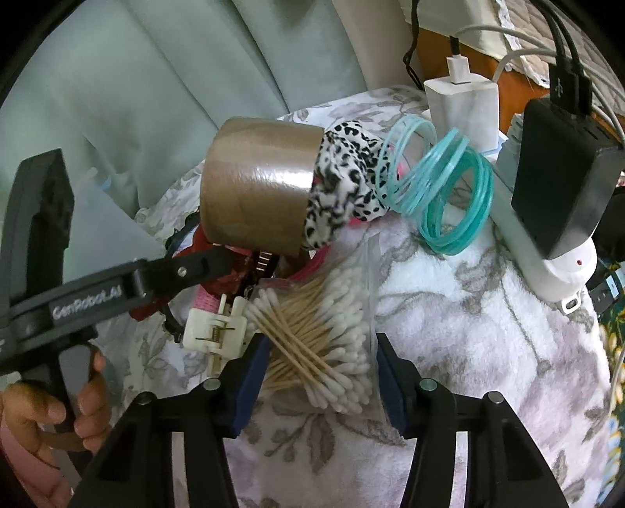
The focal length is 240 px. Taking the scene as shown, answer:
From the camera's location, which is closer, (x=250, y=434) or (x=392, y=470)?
(x=392, y=470)

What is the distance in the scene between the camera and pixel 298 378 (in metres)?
0.103

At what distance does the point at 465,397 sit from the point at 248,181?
4.62 inches

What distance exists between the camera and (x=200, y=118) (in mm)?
301

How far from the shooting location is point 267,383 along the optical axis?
0.108 meters

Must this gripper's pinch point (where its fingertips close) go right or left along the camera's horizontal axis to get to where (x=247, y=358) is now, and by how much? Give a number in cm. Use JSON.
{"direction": "left", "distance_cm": 2.9}

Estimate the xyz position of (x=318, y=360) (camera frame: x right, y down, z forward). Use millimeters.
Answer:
(1, 37, 101)

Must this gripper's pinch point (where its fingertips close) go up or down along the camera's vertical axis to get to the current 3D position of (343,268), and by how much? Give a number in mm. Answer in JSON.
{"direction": "up", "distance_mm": 40}

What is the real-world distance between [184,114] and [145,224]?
9.49 inches

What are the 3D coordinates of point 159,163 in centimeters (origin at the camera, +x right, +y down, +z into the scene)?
(-30.1, -21.1, 34.7)

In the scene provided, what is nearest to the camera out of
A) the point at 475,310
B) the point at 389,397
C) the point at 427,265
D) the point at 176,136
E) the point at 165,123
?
the point at 389,397

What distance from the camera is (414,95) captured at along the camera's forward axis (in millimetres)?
231

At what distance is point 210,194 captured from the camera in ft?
0.296

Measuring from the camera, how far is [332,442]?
0.335 ft

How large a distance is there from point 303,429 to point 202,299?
0.118 meters

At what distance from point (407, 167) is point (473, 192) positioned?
10.2 centimetres

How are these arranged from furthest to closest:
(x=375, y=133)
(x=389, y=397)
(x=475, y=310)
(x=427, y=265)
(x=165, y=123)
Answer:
(x=165, y=123) → (x=375, y=133) → (x=427, y=265) → (x=475, y=310) → (x=389, y=397)

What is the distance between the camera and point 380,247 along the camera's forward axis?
5.80 inches

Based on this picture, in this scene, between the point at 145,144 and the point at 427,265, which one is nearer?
the point at 427,265

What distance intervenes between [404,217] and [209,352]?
5.64 inches

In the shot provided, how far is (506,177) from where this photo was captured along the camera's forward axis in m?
0.097

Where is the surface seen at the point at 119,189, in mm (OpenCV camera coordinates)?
(-457, -198, 385)

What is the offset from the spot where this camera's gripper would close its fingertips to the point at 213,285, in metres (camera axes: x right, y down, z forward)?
(-0.070, -0.029, 0.020)

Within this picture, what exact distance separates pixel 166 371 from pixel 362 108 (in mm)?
372

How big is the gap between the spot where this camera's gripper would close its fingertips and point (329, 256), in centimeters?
5.7

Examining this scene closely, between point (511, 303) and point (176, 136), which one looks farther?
point (176, 136)

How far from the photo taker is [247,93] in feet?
0.857
